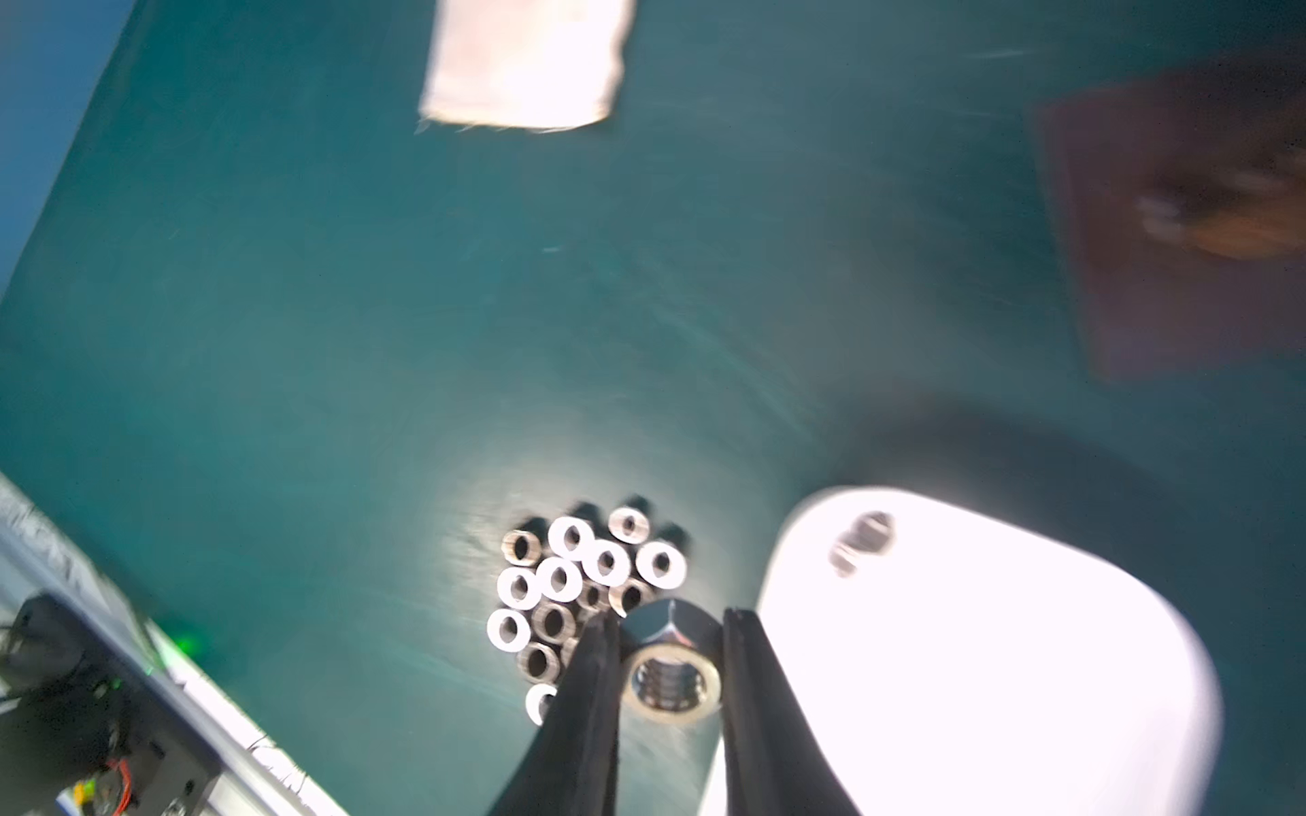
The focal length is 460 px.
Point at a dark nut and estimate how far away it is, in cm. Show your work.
Pixel: (668, 630)
Opposite edges: (624, 661), (721, 661)
Size in the image = 721 - 624 = 97 px
True size ≈ 1.7 cm
Distance = focal length × true size / size in the image = 460 × 1.7 / 97 = 8.1 cm
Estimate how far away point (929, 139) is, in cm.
25.4
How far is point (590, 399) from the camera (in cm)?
28.4
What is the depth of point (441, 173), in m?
0.307
